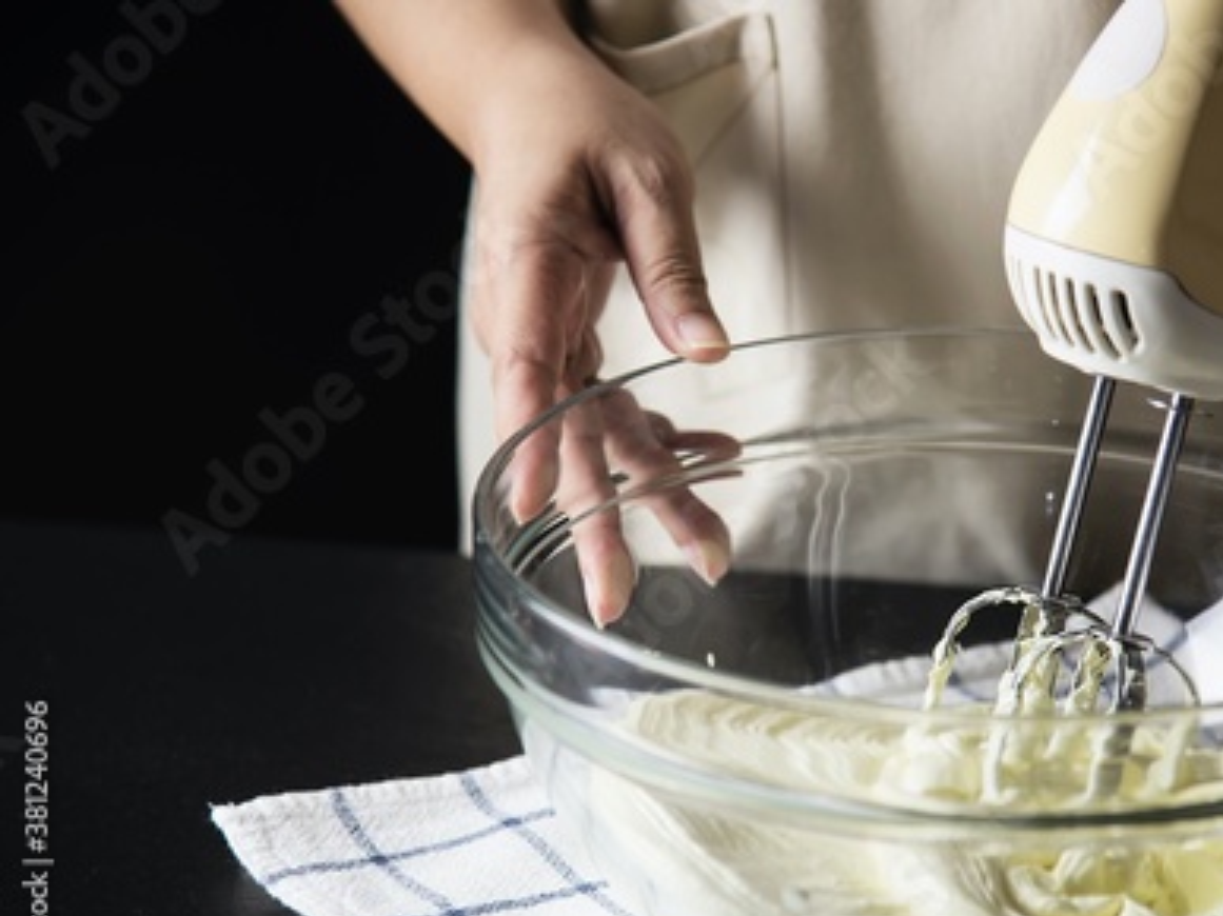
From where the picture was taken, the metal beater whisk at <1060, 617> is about 1007 mm away.
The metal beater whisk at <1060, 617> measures 46 mm across.
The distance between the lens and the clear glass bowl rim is 809 mm.
